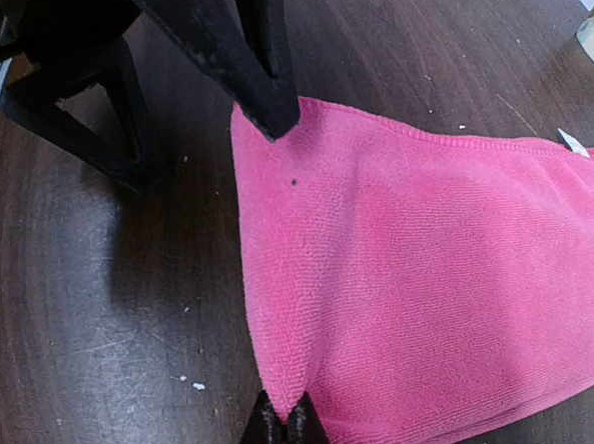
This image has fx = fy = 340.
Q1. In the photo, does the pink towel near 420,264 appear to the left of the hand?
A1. No.

